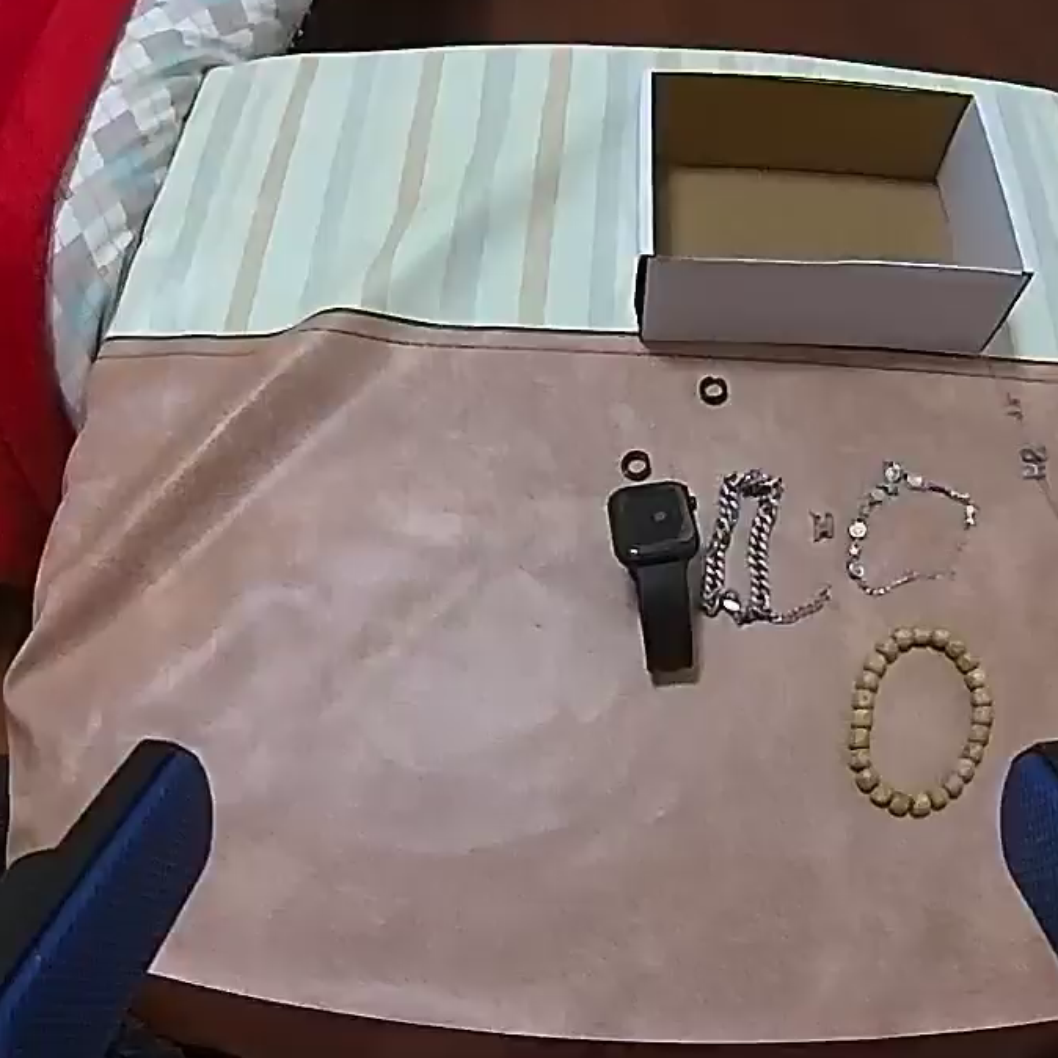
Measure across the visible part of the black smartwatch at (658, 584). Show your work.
Real size ≈ 7.7 cm
Endpoints: (649, 483), (667, 672)
Size in pixels = √((667 − 649)² + (672 − 483)²) = 190 px
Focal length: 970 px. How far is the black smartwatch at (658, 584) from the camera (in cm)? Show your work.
Depth = focal length × real size ÷ size in pixels = 970 × 7.7 ÷ 190 = 39.3 cm
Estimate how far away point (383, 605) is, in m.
0.41
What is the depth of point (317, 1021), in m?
0.34
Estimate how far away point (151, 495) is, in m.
0.42
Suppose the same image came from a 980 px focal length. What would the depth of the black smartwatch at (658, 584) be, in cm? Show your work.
Depth = focal length × real size ÷ size in pixels = 980 × 7.7 ÷ 190 = 39.7 cm
